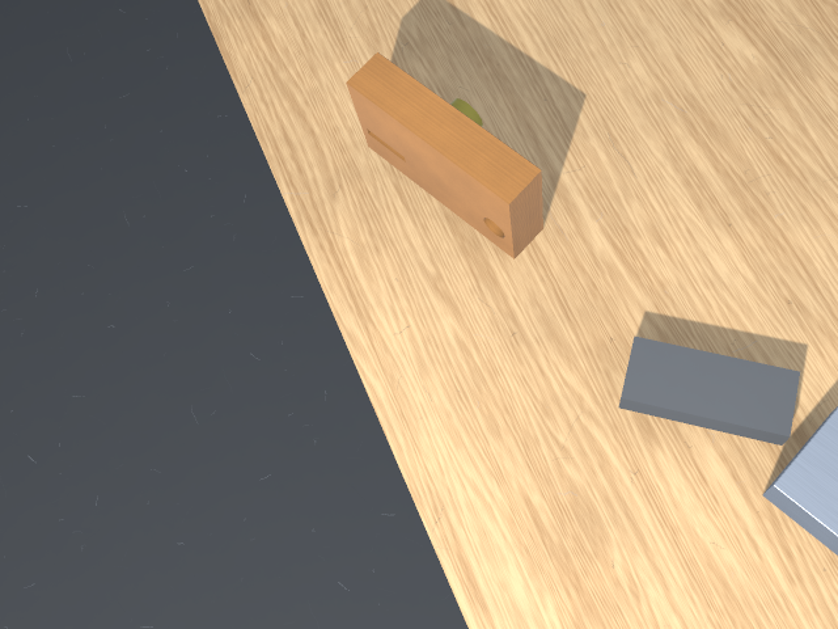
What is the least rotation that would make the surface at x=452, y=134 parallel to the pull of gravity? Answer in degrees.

90°

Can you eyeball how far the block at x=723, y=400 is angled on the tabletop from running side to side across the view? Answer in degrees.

16°

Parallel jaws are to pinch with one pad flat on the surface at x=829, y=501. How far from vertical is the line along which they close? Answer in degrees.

0°

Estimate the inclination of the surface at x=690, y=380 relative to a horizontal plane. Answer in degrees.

0°

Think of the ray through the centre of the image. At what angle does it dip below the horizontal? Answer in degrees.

67°

